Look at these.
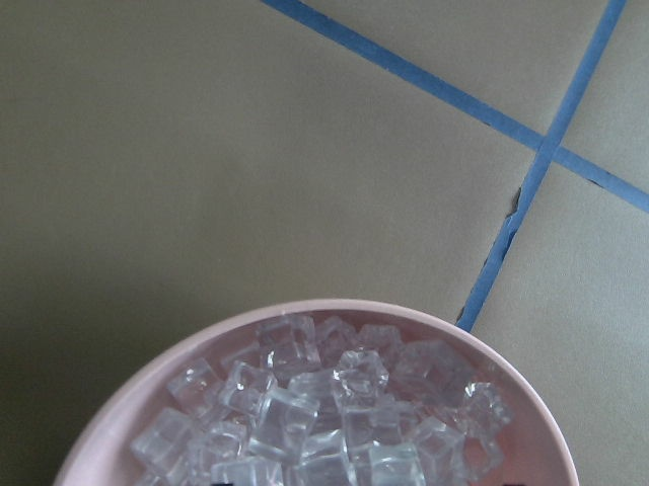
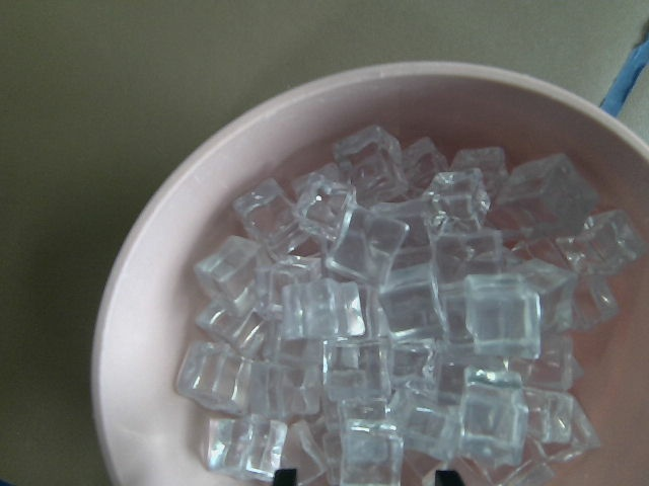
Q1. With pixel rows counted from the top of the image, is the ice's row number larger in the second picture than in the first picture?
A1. no

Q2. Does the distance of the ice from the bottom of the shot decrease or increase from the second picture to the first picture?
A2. decrease

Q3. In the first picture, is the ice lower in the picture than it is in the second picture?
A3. yes

